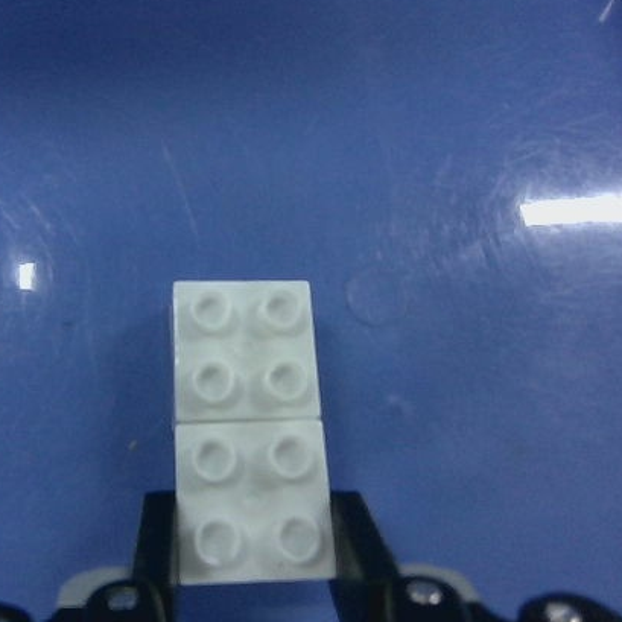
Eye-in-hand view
**Question:** lateral offset of the blue tray at pixel 67,117 from the gripper fingers?
**Answer:** 49 millimetres to the left

**Question:** Where does the blue tray at pixel 67,117 lie vertically with respect to the gripper's line of approach, according to the wrist camera?
**Answer:** 101 millimetres up

**Question:** What's the remaining forward stroke to the blue tray at pixel 67,117?
**Answer:** 45 millimetres

